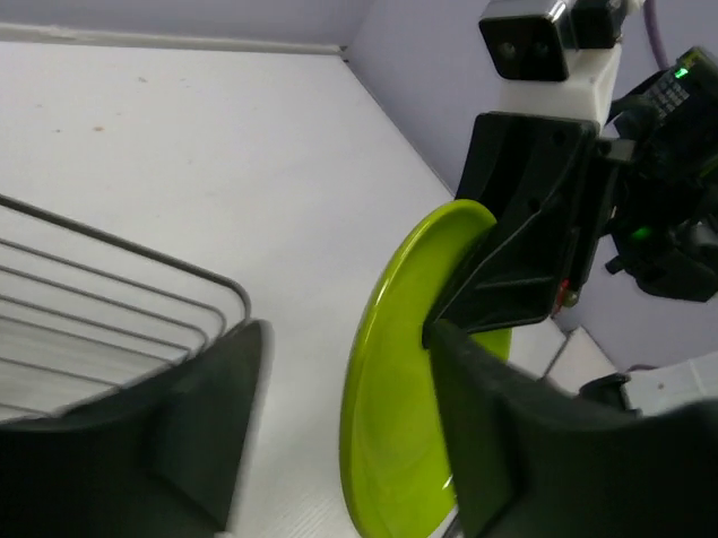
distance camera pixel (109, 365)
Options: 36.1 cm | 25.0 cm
36.1 cm
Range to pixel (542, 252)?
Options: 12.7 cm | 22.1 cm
22.1 cm
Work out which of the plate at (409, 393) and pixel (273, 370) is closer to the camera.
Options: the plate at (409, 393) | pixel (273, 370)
the plate at (409, 393)
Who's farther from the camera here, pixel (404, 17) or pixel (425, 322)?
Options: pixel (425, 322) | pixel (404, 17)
pixel (404, 17)
